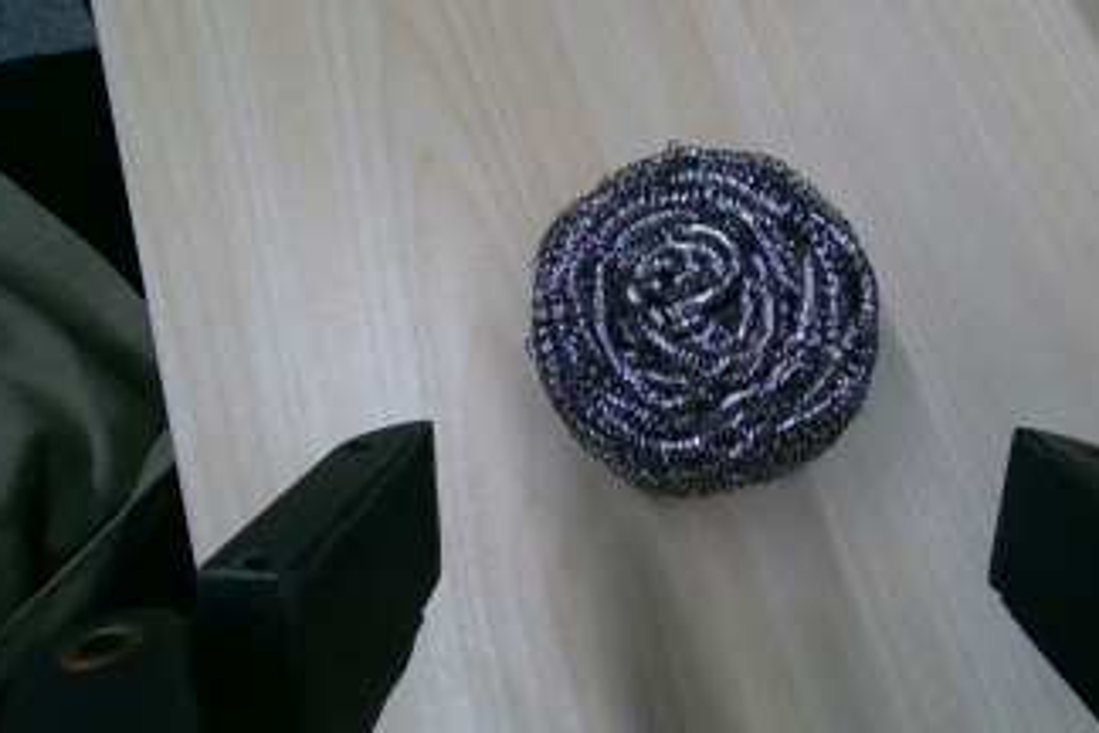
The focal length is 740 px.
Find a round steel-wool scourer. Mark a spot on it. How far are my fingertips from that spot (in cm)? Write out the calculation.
Where the fingertips would meet: at (701, 463), depth ≈ 11.2 cm
Round steel-wool scourer: at (707, 327), depth ≈ 11.2 cm
Ahead = object depth - fingertip depth = 11.2 - 11.2 = 0.0 cm
Right of the fingertips ≈ 0.1 cm
Down from the fingertips ≈ -2.1 cm
Total distance = √(ahead² + right² + down²) = √(0.0² + 0.1² + (-2.1)²) = 2.1 cm
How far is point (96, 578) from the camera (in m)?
0.236
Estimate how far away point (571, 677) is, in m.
0.140
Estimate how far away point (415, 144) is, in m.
0.167
